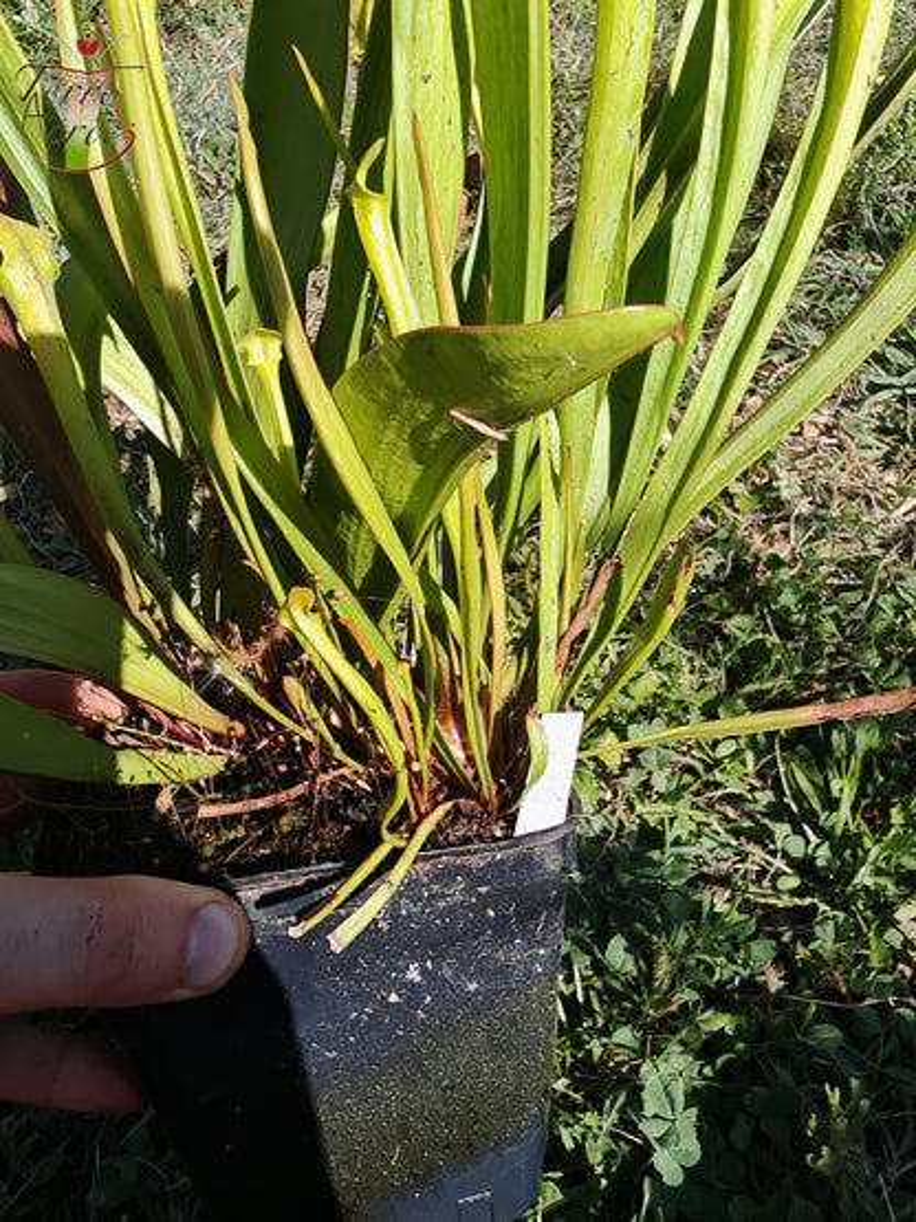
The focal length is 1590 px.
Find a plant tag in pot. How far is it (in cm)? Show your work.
Pixel: (553, 776)
Edges: (536, 831), (571, 714)
Size in the image = √((571 − 536)² + (831 − 714)²) = 122 px
Actual size ≈ 3.1 cm
Distance = focal length × actual size ÷ size in the image = 1590 × 3.1 ÷ 122 = 40.4 cm
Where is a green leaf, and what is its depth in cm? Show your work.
Pixel: (461, 408)
Edges: (315, 500), (659, 307)
Size in the image = √((659 − 315)² + (500 − 307)²) = 394 px
Actual size ≈ 7.3 cm
Distance = focal length × actual size ÷ size in the image = 1590 × 7.3 ÷ 394 = 29.5 cm
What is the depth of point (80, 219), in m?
0.342
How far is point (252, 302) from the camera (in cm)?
40.1
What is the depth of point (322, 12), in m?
0.362
